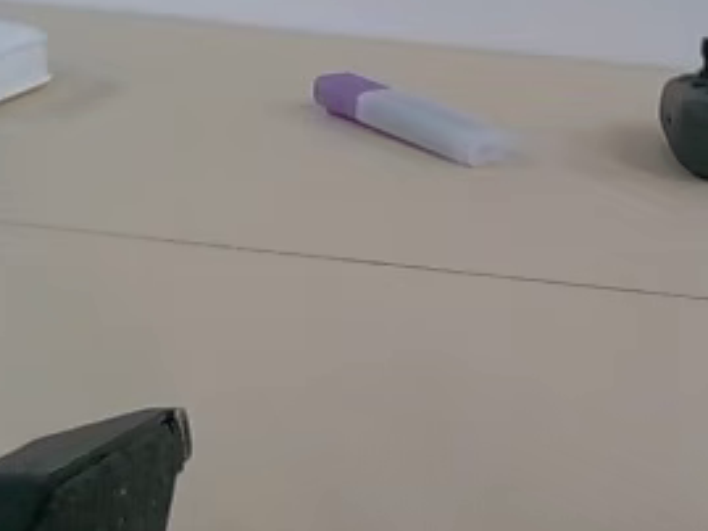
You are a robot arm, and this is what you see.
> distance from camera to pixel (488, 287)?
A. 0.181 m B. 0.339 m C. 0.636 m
B
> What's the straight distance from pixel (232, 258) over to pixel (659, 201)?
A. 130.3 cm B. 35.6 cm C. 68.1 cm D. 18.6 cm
D
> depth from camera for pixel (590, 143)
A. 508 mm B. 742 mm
A
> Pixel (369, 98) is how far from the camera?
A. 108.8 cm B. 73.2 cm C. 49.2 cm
C
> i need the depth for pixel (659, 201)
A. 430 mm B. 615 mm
A
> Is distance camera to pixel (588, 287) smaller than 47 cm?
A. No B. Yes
B
